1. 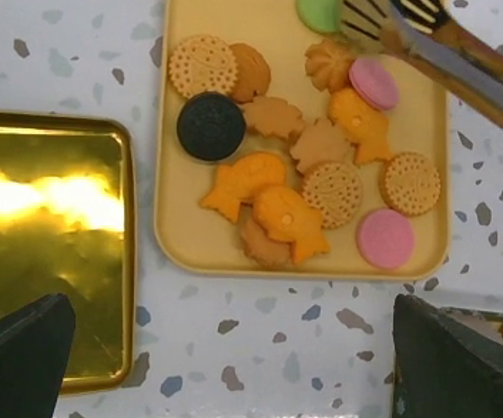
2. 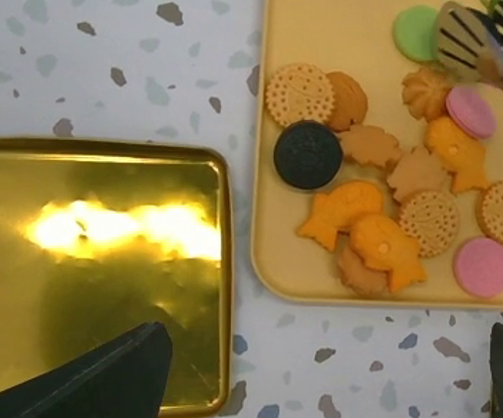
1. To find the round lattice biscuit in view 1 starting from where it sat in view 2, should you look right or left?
left
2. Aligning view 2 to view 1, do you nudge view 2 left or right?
left
